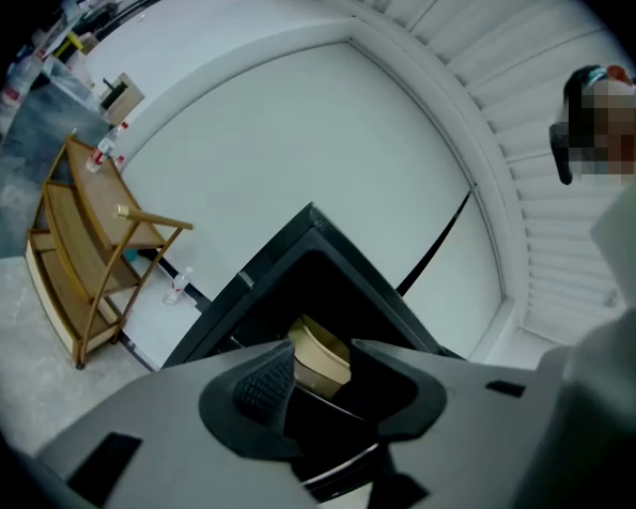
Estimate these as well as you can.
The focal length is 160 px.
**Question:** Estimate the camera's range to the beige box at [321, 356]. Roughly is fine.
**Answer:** 241 mm.

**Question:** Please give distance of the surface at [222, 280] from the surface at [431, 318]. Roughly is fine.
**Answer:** 1468 mm.

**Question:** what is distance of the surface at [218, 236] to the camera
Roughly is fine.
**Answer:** 733 mm.

